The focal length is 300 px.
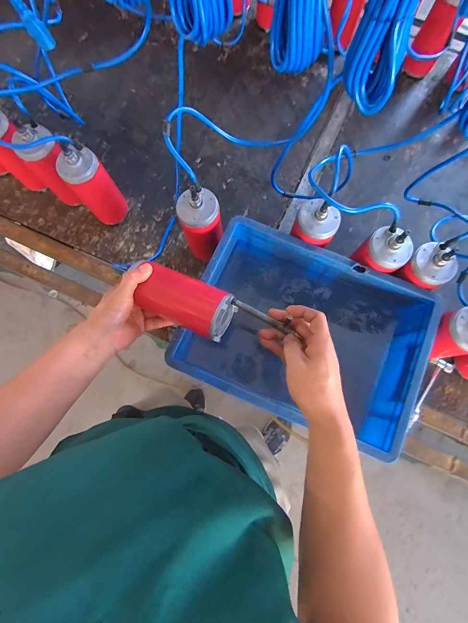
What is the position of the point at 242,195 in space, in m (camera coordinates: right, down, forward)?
(0.021, -0.276, 0.718)

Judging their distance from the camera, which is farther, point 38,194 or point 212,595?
point 38,194

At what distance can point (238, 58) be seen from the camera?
0.800 meters

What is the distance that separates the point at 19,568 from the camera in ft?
0.596

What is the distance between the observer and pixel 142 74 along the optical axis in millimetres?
775

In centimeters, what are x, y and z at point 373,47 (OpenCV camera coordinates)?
(15.0, -28.5, 32.6)

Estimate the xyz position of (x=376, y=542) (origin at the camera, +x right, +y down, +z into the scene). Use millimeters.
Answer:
(152, 246, 322)

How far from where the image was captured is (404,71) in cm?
77.5

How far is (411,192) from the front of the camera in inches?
27.85

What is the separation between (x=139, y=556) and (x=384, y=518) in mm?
1415

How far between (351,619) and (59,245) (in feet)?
2.621

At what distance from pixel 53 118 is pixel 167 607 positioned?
102.5cm

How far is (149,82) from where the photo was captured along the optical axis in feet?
2.545

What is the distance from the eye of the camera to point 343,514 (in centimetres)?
32.6

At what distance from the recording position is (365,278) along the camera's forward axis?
0.537 m

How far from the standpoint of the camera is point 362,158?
733 millimetres

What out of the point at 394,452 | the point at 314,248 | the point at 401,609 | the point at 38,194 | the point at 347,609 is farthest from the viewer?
the point at 401,609

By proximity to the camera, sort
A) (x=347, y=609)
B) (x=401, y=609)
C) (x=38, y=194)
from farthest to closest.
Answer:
(x=401, y=609)
(x=38, y=194)
(x=347, y=609)

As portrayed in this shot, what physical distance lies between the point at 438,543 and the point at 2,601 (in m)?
1.604

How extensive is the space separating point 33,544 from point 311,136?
867 mm

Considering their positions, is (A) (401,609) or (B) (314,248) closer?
(B) (314,248)

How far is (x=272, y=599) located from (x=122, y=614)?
5.00 inches
